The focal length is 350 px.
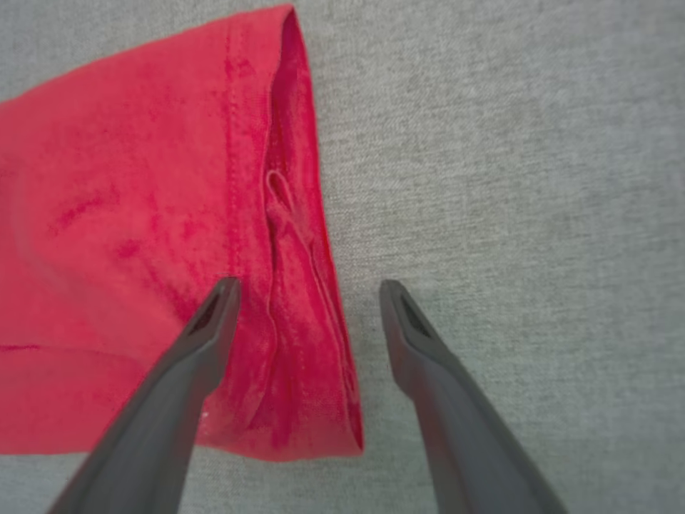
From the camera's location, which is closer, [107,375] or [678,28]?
[678,28]

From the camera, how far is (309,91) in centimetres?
10.4

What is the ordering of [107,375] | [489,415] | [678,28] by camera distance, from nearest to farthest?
[489,415]
[678,28]
[107,375]

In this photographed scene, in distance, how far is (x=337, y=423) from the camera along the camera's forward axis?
0.105 metres

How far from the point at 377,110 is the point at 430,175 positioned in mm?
25

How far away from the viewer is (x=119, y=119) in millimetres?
108

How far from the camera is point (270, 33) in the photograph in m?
0.098

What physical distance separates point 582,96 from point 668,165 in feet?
0.092

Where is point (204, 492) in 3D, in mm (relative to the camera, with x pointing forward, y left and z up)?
(120, 50, -86)

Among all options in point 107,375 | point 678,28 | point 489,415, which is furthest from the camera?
point 107,375

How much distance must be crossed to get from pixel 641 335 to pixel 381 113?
0.302ft

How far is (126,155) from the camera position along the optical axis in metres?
0.110

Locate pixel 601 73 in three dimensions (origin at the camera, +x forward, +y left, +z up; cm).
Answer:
(9.9, -6.8, 4.9)

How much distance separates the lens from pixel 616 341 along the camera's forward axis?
0.101m

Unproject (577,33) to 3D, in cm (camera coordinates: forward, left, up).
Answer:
(10.0, -6.3, 6.0)

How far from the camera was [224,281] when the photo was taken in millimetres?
99

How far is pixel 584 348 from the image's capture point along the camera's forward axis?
102mm

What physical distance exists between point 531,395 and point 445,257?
45 mm

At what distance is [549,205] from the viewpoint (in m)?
0.101

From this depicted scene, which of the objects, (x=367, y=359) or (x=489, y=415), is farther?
(x=367, y=359)

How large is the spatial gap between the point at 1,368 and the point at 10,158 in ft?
0.289

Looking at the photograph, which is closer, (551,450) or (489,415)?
(489,415)

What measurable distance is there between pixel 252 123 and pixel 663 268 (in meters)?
0.117
